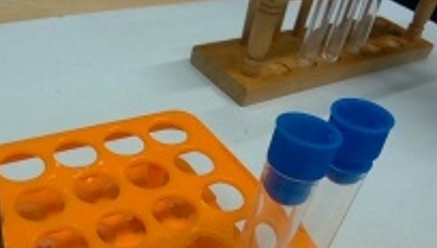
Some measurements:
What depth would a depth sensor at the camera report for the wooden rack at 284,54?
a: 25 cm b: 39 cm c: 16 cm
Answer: b
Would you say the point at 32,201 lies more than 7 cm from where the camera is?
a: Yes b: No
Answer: a
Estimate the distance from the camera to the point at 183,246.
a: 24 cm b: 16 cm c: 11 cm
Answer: b
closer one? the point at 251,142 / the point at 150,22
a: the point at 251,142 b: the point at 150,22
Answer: a
